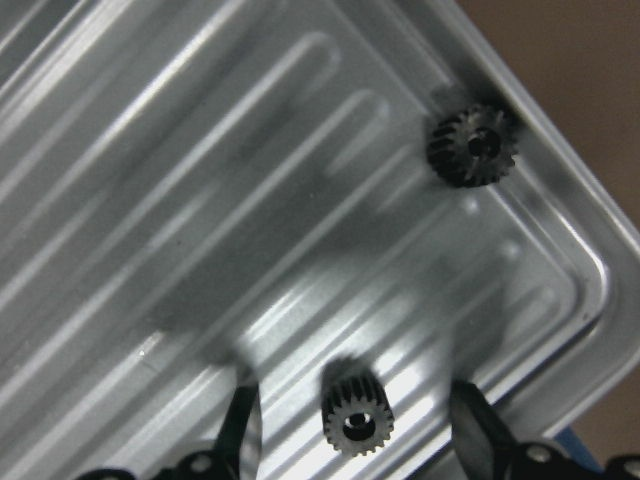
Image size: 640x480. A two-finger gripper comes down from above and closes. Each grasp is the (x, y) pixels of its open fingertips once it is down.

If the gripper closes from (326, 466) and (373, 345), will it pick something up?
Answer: Yes

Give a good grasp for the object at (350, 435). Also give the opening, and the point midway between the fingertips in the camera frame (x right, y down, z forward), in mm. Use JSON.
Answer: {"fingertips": [[287, 425], [424, 394]], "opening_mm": 44, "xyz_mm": [11, 53, 145]}

